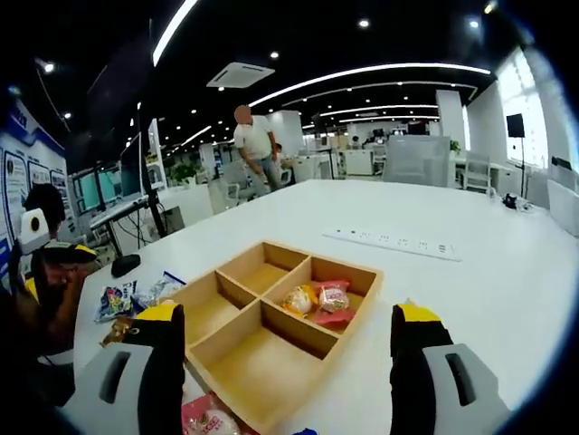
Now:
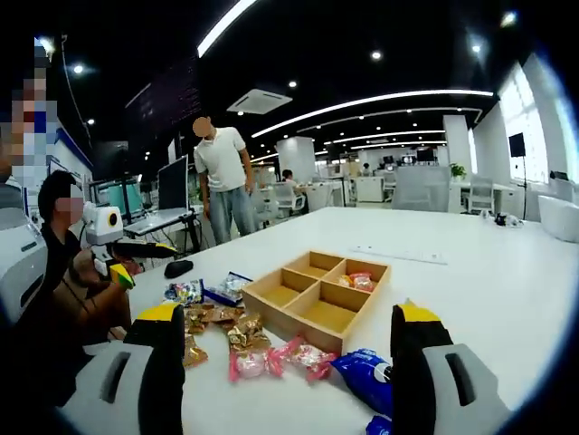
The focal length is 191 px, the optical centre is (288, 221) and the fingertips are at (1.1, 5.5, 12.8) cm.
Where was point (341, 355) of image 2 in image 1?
out of view
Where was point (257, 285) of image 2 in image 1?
[182, 296]
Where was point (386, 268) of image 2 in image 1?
[375, 276]
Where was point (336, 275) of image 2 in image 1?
[291, 285]
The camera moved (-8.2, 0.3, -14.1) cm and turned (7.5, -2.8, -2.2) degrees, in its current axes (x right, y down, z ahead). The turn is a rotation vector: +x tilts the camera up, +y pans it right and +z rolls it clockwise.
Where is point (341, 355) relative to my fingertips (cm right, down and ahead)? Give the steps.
Match in image 1: out of view, so can't triangulate
Estimated depth ≈ 19.2 cm
Right of the camera ≈ 6.8 cm
Down from the camera ≈ 17.1 cm
From the fingertips = (right, down, depth) - fingertips = (6.8, 17.1, 19.2) - (1.1, 5.5, 12.8) = (5.7, 11.6, 6.4) cm
Between the fingers? no
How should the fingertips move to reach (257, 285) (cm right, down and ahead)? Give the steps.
Match in image 1: (182, 296)
Lens distortion: too large to triangulate
Estimated depth ≈ 34.6 cm
Right of the camera ≈ -5.8 cm
Down from the camera ≈ 12.3 cm
From the fingertips = (right, down, depth) - fingertips = (-5.8, 12.3, 34.6) - (1.1, 5.5, 12.8) = (-6.9, 6.8, 21.8) cm
Between the fingers? no
